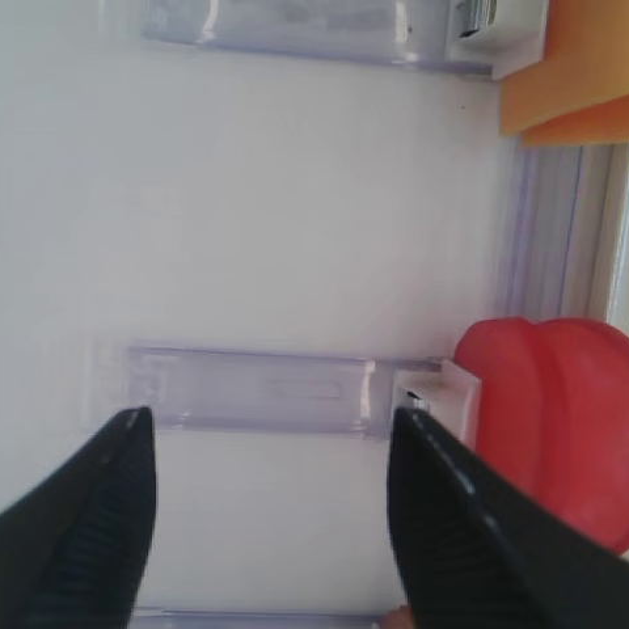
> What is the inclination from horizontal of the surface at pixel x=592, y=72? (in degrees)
around 79 degrees
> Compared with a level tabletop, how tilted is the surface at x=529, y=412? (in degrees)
around 84 degrees
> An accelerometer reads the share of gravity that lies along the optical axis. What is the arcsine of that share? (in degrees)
around 77 degrees
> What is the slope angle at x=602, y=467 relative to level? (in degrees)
around 63 degrees
